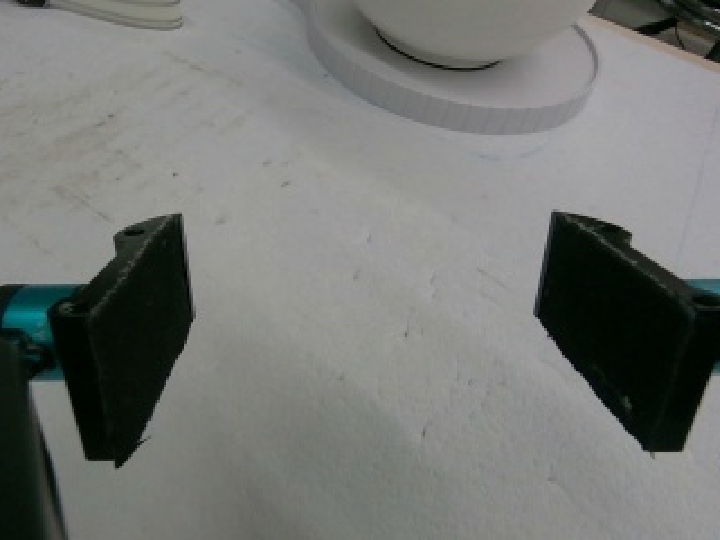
> Which is at a greater distance from the camera, the surface at [550, 194] or the surface at [210, 471]?
The surface at [550, 194] sits farther back.
> Which is at a greater distance from the camera, the surface at [223, 181] or the surface at [50, 46]?
The surface at [50, 46] sits farther back.
> Which is at a greater distance from the camera, the surface at [194, 363] or the white bowl at [466, 25]?
The white bowl at [466, 25] sits farther back.
